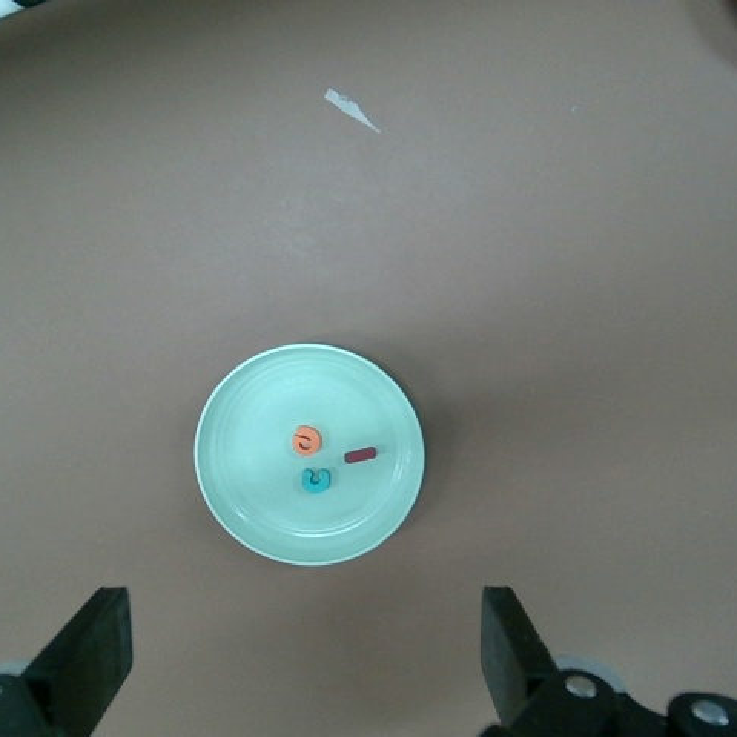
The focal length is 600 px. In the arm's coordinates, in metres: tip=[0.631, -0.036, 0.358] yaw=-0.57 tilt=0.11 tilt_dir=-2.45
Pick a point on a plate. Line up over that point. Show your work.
Plate: at (329, 390)
Spot straight below the gripper: (347, 369)
Error right in the image ≈ -0.016 m
Error up in the image ≈ -0.020 m
Image right, in the arm's axes = (cos(yaw), sin(yaw)) = (cos(-0.57), sin(-0.57)) = (0.842, -0.540)
Image up, in the arm's axes = (-sin(yaw), cos(yaw)) = (0.540, 0.842)
Move = error right * image right + error up * image up = -0.016 * (0.842, -0.540) + (-0.020) * (0.540, 0.842) = (-0.024, -0.008) m
Target = tip + move = (0.631, -0.036) + (-0.024, -0.008) = (0.607, -0.044) m
Length of the move = sqrt((-0.024)^2 + (-0.008)^2) = 0.025 m
Already lined up (within 0.02 m)? 0.025 >= 0.02, so no
